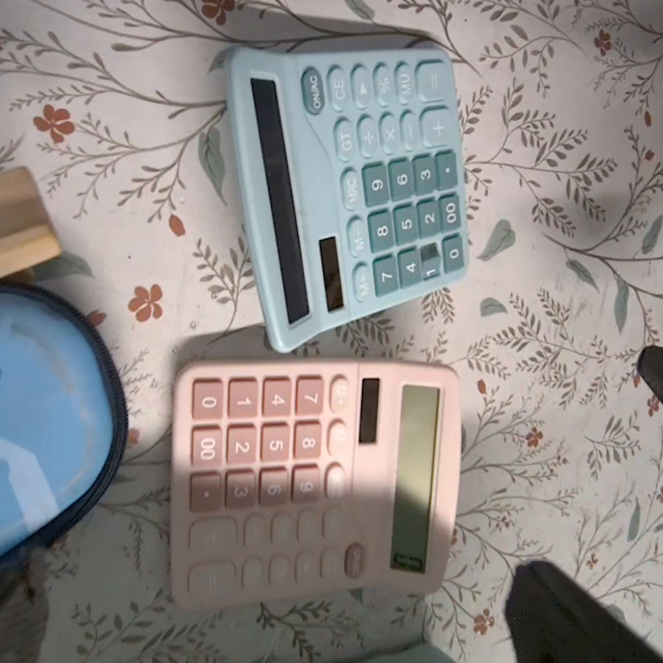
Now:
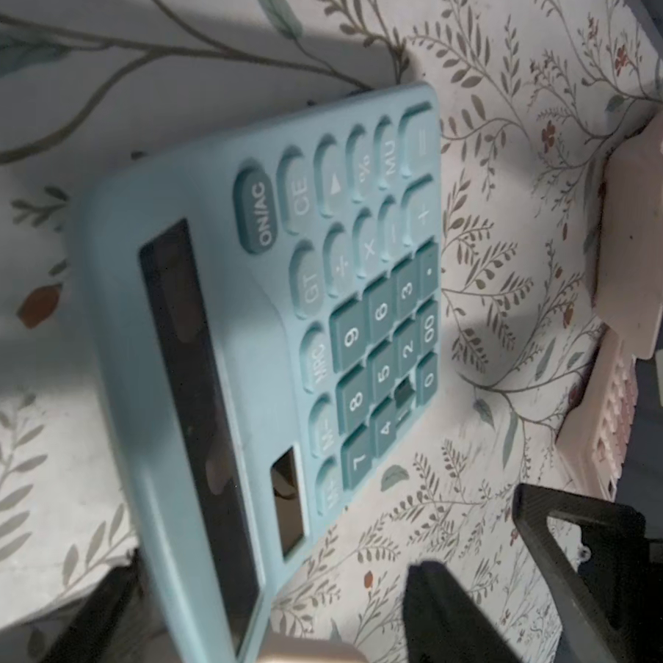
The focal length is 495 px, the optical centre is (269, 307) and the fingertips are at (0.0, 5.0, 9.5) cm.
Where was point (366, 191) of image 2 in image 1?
[387, 100]
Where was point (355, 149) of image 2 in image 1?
[379, 74]
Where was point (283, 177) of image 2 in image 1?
[329, 77]
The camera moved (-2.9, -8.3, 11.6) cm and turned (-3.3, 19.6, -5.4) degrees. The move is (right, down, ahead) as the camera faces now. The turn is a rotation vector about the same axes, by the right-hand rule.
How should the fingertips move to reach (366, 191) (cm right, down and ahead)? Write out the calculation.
Match in image 1: (387, 100)
Lens distortion: small, but non-square pixels can throw off triangulation
Depth by eye ≈ 12.4 cm
Right of the camera ≈ 2.4 cm
Down from the camera ≈ -2.7 cm
Offset = (right, down, depth) - fingertips = (2.4, -2.7, 12.4) - (0.0, 5.0, 9.5) = (2.4, -7.7, 2.9) cm
Between the fingers? no
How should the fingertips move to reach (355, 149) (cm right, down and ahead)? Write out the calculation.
Match in image 1: (379, 74)
Lens distortion: small, but non-square pixels can throw off triangulation
Depth by eye ≈ 11.9 cm
Right of the camera ≈ 2.1 cm
Down from the camera ≈ -3.6 cm
Offset = (right, down, depth) - fingertips = (2.1, -3.6, 11.9) - (0.0, 5.0, 9.5) = (2.1, -8.6, 2.4) cm
Between the fingers? no
